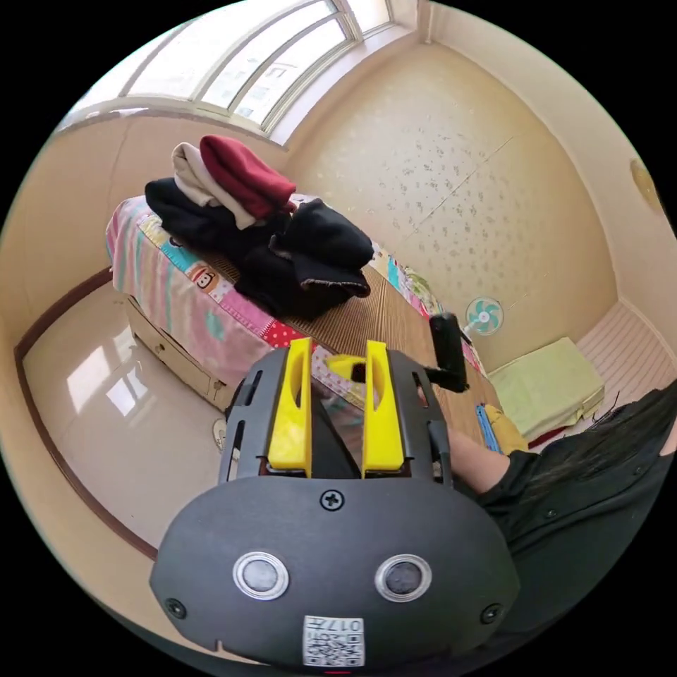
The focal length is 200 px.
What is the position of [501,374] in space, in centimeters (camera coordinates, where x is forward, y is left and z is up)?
(205.9, -206.0, -37.0)

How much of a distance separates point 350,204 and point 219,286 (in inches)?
69.94

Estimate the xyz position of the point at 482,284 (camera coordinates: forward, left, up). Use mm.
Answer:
(1680, -1443, 627)

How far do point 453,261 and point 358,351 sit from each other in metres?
1.748

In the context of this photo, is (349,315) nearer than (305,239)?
No

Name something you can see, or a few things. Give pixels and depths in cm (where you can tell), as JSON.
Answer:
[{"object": "pale garment", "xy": [194, 176]}, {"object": "bed", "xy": [183, 296], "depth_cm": 37.3}, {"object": "red long sleeve", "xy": [245, 175]}]

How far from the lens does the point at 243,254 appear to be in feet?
1.317

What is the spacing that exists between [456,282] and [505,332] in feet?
2.974

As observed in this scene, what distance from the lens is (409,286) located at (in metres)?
1.512

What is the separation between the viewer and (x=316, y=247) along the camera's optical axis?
1.209 ft

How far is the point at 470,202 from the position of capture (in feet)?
4.350

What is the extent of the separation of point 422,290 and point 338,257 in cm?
138.7

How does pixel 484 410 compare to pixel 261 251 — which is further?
pixel 484 410

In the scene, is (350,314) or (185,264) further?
(350,314)

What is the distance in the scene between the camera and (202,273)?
0.378m

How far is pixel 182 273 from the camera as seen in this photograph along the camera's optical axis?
34.8 centimetres

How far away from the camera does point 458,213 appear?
1413 millimetres

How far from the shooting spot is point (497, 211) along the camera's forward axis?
4.173 ft
